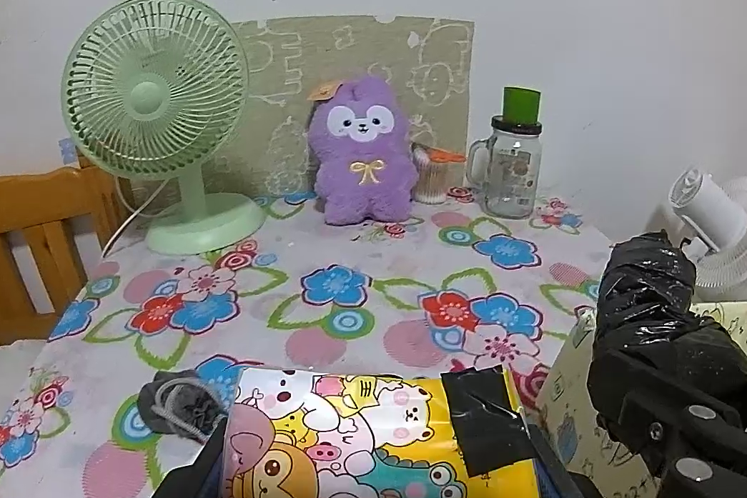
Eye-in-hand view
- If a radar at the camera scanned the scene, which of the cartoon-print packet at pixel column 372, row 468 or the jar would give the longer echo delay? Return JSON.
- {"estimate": "the jar"}
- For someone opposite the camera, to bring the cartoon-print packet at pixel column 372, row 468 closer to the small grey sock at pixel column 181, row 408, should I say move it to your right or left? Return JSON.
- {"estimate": "right"}
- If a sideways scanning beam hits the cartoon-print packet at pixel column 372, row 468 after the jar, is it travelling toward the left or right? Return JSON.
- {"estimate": "left"}
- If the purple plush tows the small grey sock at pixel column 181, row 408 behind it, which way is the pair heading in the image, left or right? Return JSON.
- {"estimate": "right"}
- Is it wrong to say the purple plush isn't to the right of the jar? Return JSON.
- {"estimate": "no"}
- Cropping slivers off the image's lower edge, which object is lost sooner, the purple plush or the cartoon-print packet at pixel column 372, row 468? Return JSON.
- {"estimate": "the cartoon-print packet"}
